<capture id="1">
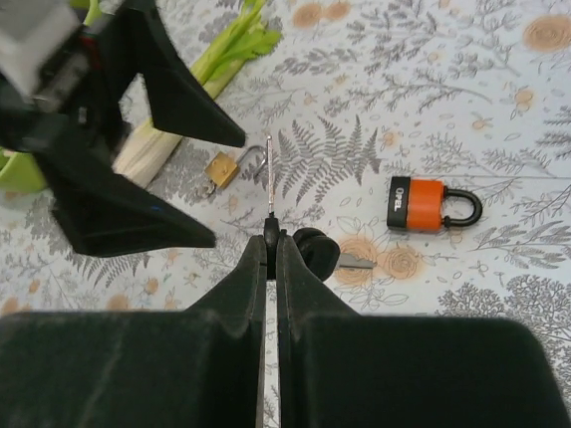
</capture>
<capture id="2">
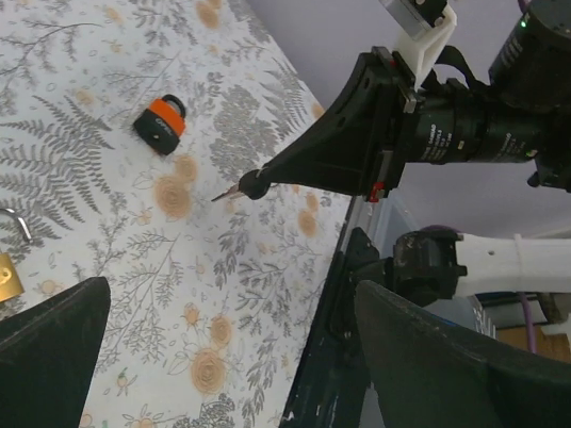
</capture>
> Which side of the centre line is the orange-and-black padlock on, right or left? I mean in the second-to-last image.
right
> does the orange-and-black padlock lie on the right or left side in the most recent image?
left
